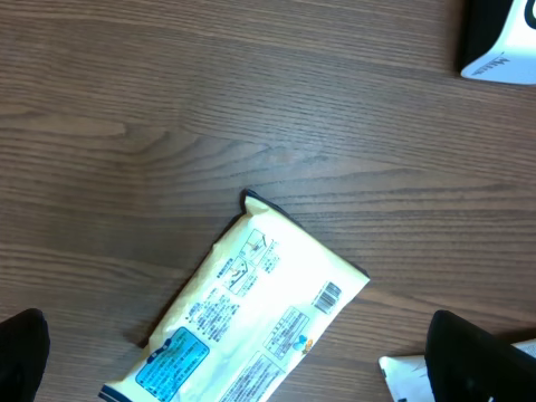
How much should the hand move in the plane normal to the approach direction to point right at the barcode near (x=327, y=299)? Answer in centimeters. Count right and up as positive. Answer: 8.2, -13.9
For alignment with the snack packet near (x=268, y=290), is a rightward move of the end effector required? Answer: Yes.
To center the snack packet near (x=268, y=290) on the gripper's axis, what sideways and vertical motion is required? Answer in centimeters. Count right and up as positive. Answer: 3.3, -13.8
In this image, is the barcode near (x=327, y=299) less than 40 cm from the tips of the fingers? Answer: Yes.
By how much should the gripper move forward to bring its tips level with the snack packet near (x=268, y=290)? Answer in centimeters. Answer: 18.1
